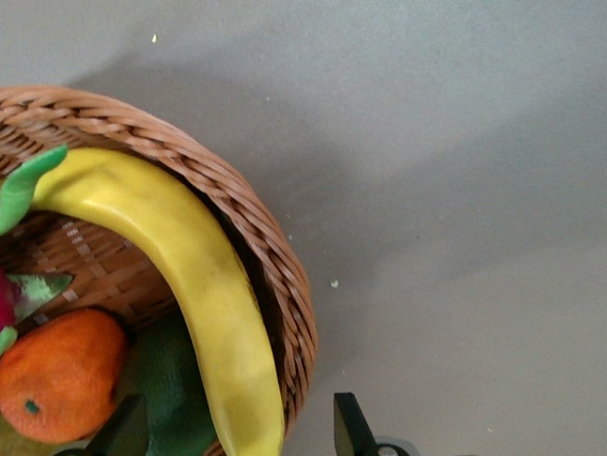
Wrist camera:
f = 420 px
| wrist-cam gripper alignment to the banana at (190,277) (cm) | left: 2 / up: 5 |
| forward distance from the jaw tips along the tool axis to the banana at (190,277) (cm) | 3 |
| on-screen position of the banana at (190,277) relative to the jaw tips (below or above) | above |
